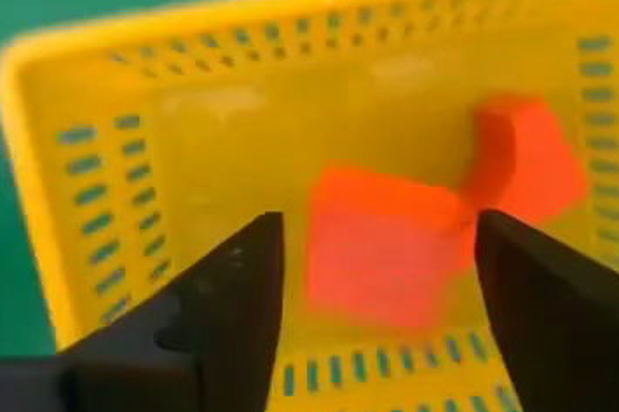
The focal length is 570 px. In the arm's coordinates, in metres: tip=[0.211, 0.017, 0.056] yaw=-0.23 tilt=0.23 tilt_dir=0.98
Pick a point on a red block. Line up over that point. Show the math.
Red block: at (382, 243)
Spot straight below the gripper: (359, 207)
Gap right in the picture ≈ 0.006 m
Gap up in the picture ≈ -0.009 m
Picture right, in the arm's axes = (cos(yaw), sin(yaw)) = (cos(-0.23), sin(-0.23)) = (0.974, -0.228)
Picture up, in the arm's axes = (-sin(yaw), cos(yaw)) = (0.228, 0.974)
Move = gap right * picture right + gap up * picture up = 0.006 * (0.974, -0.228) + (-0.009) * (0.228, 0.974) = (0.004, -0.010) m
Goal = tip + move = (0.211, 0.017) + (0.004, -0.010) = (0.215, 0.007) m
Distance to move = sqrt(0.004^2 + (-0.010)^2) = 0.011 m
Lined up before moving (within 0.02 m)? 0.011 < 0.02, so yes
